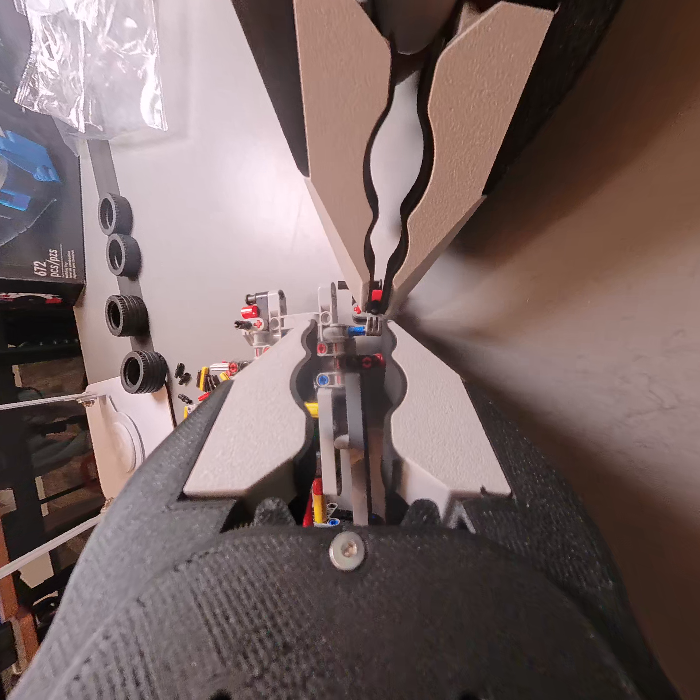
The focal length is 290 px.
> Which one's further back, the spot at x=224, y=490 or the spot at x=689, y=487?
the spot at x=689, y=487
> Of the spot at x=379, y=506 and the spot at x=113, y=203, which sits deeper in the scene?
the spot at x=113, y=203
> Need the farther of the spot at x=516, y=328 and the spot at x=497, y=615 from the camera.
the spot at x=516, y=328
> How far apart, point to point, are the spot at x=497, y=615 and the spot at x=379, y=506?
about 0.155 meters
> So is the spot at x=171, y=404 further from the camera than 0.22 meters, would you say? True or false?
true
